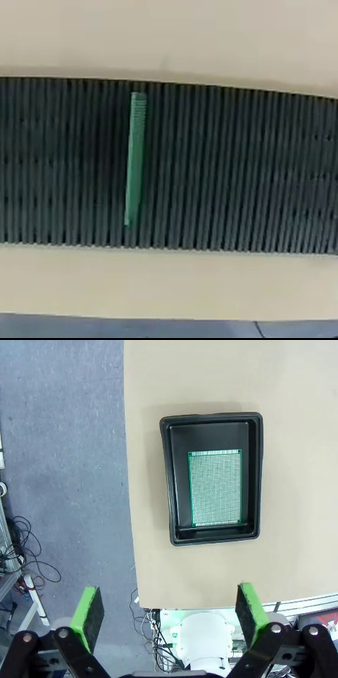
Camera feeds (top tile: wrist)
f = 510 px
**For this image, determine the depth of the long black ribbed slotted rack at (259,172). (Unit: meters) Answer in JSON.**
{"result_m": 0.540}

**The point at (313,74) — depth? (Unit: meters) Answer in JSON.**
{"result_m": 0.554}

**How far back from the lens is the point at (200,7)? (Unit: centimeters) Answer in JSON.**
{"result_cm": 52.4}

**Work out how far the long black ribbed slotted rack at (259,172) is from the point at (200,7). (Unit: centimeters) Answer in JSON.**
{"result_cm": 18.9}

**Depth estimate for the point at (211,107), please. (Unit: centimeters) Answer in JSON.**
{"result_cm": 52.3}

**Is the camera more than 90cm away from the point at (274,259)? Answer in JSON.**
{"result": false}

